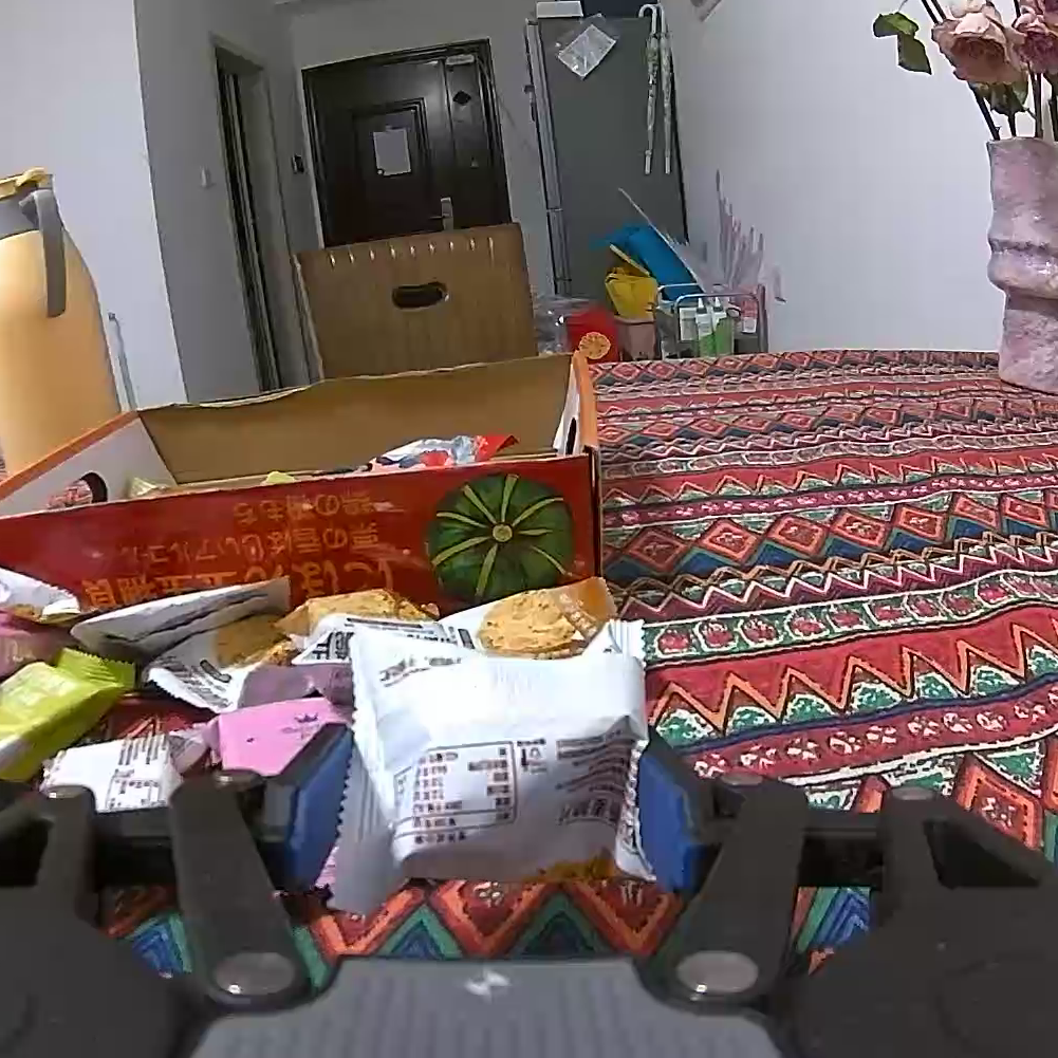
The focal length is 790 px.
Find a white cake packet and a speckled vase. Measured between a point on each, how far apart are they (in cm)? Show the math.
White cake packet: pixel (489, 769), depth ≈ 12.8 cm
Speckled vase: pixel (1047, 235), depth ≈ 52.2 cm
Difference in the image plane ≈ 58.7 cm
Depth difference = 52.2 - 12.8 = 39.4 cm
Straight-line distance = √(difference in the image plane² + depth difference²) = √(58.7² + 39.4²) = 70.7 cm
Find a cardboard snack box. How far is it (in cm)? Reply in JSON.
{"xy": [455, 535], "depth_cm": 30.8}
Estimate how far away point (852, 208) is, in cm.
131.3
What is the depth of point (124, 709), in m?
0.290
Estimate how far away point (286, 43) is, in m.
4.031
